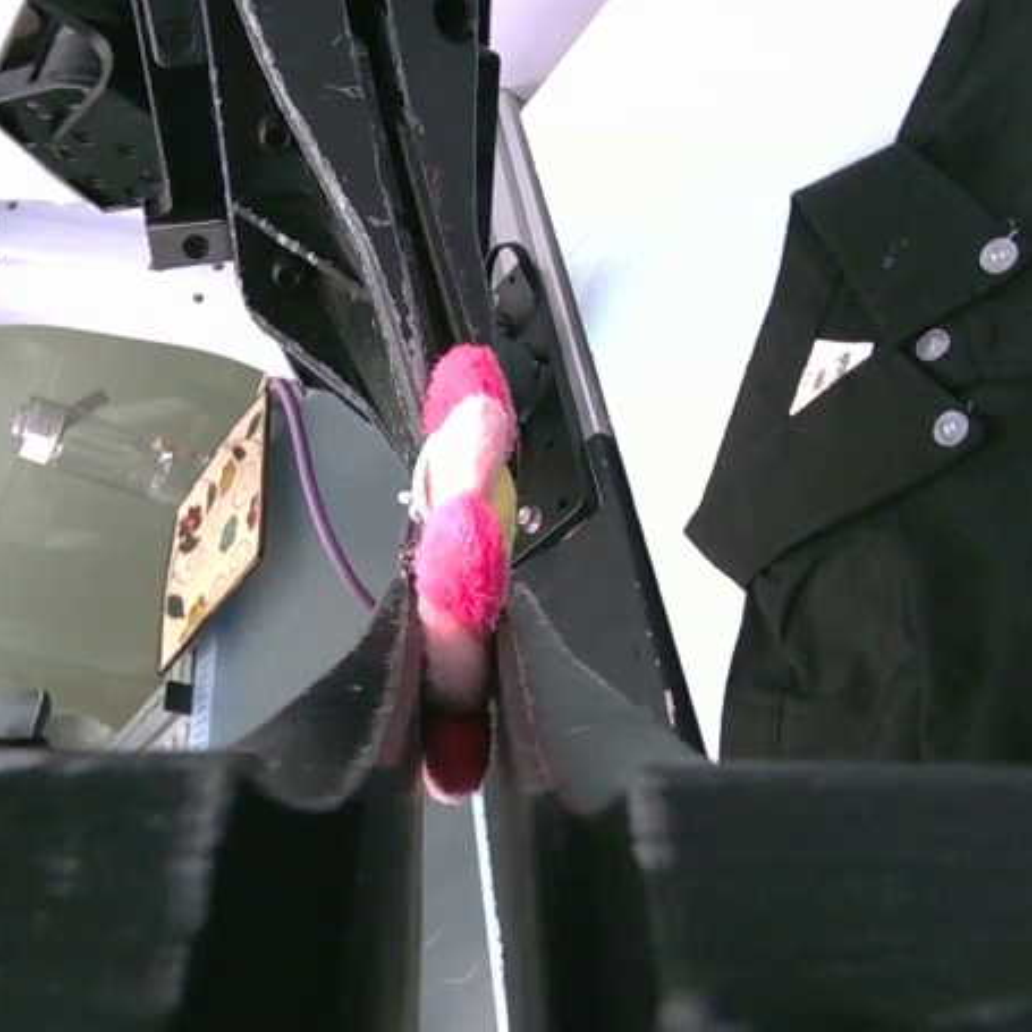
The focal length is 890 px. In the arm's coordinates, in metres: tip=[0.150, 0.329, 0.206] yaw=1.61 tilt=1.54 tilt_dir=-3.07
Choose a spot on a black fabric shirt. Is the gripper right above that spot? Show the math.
Black fabric shirt: at (953, 543)
Spot straight below the gripper: (993, 797)
Error right in the image ≈ 0.015 m (as if seen from straight overhead; perspective puts the point's pixel left of the landing spot)
Error up in the image ≈ 0.074 m
Image right, in the arm's axes = (cos(yaw), sin(yaw)) = (cos(1.61), sin(1.61)) = (-0.039, 0.999)
Image up, in the arm's axes = (-sin(yaw), cos(yaw)) = (-0.999, -0.039)
Move = error right × image right + error up × image up = 0.015 × (-0.039, 0.999) + 0.074 × (-0.999, -0.039) = (-0.075, 0.012) m
Target = tip + move = (0.150, 0.329) + (-0.075, 0.012) = (0.075, 0.341) m
Length of the move = √((-0.075)² + 0.012²) = 0.076 m
Lined up (within 0.02 m)? 0.076 ≥ 0.02, so no
